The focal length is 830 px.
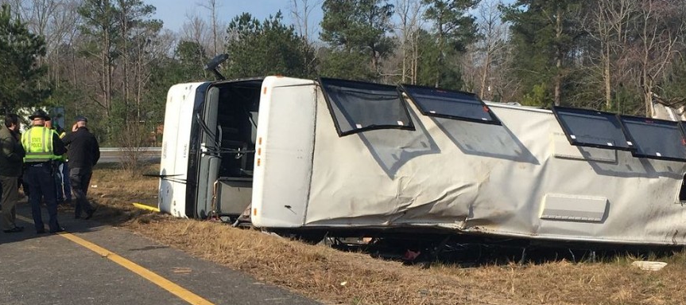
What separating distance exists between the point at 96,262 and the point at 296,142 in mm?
2554

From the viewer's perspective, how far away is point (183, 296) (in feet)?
22.9

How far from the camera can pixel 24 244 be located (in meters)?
9.97

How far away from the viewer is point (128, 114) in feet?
83.8

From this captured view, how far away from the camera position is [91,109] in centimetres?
3603

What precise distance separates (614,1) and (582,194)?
1782 inches

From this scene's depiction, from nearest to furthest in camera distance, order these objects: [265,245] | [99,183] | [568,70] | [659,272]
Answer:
[265,245] < [659,272] < [99,183] < [568,70]

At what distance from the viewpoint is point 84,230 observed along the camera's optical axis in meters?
11.2

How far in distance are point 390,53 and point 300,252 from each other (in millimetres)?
45052

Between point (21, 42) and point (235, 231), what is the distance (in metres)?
18.0

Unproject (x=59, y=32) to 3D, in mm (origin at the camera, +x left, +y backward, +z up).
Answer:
(19990, -56344, 8501)

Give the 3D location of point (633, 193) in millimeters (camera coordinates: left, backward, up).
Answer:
(-3597, -10988, -514)

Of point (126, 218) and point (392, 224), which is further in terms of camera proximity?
point (126, 218)

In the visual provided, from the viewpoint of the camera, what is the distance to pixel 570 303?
26.8 feet

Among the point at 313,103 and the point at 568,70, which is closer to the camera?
the point at 313,103

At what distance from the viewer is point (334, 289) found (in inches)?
285

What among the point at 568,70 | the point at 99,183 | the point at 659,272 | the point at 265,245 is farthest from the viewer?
the point at 568,70

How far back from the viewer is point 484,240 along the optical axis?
10.5 metres

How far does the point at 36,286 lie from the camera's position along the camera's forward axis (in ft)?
24.3

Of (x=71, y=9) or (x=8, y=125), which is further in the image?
(x=71, y=9)

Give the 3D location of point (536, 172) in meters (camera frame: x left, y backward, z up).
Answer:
(-2.28, -10.28, -0.23)

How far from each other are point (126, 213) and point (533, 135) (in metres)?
6.41

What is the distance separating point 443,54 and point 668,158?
4051cm
